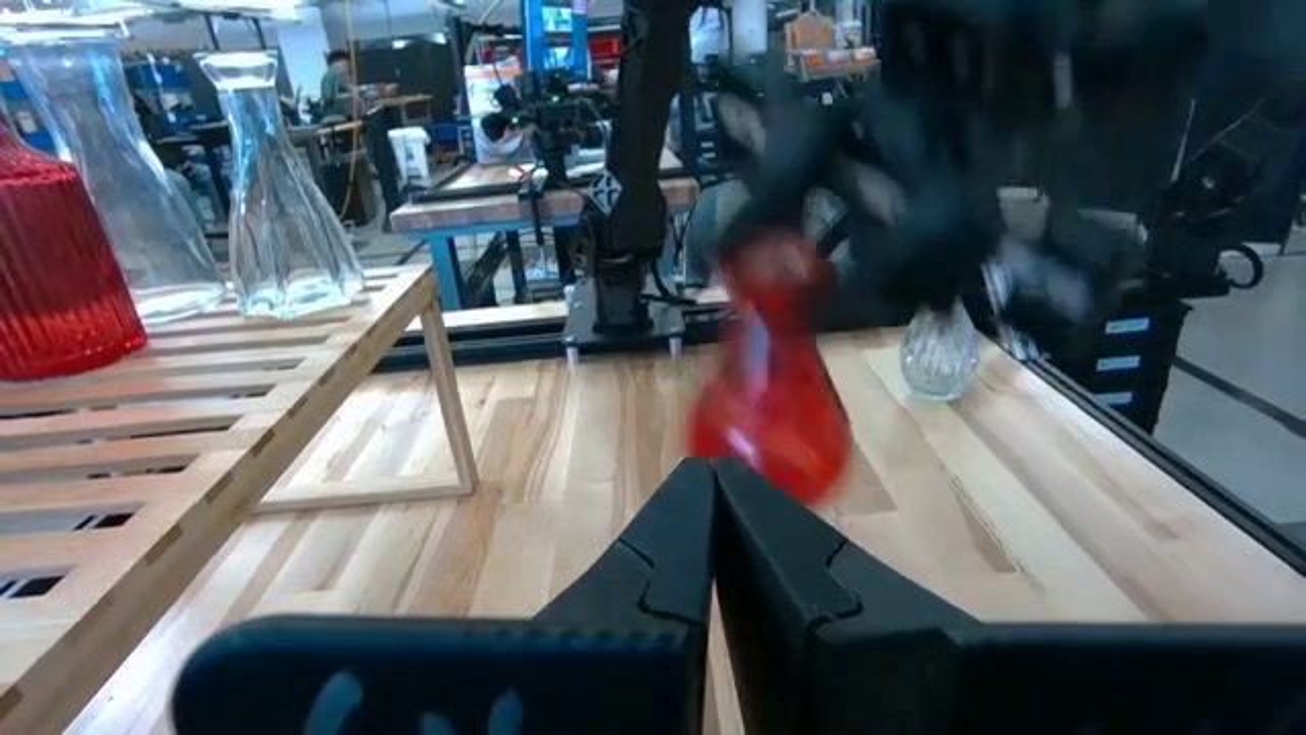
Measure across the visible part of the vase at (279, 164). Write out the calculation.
True span ≈ 13.1 cm
Opposite edges: (262, 52), (303, 313)
Apparent span = sqrt((303 - 262)^2 + (313 - 52)^2) = 264 px
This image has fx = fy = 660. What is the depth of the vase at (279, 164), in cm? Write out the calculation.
Distance from the camera = focal length * true span / apparent span = 660 * 13.1 / 264 = 32.8 cm
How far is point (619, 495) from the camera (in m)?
0.47
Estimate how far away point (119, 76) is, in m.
0.34
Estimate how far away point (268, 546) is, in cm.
44.7
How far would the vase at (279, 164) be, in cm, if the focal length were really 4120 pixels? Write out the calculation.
Distance from the camera = focal length * true span / apparent span = 4120 * 13.1 / 264 = 204.4 cm
